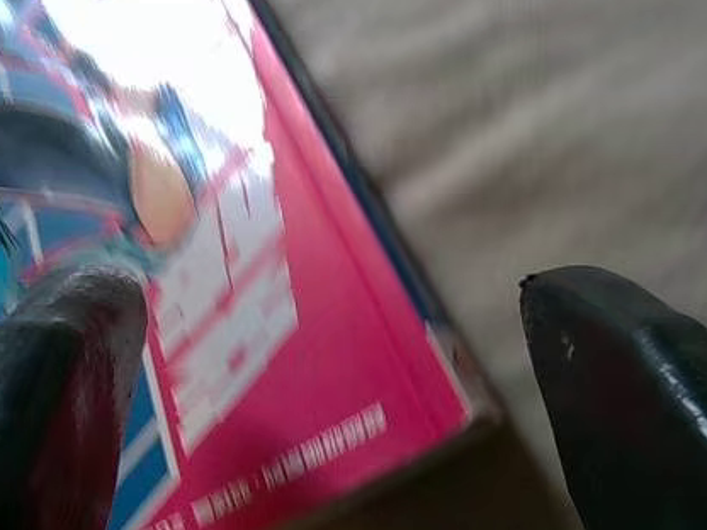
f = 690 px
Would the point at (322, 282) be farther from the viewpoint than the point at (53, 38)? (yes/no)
no
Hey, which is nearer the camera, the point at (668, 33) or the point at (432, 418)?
point at (432, 418)
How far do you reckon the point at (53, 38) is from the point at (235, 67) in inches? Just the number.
2.7
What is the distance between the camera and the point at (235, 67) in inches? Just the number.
6.3
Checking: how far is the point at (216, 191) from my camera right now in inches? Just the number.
5.8
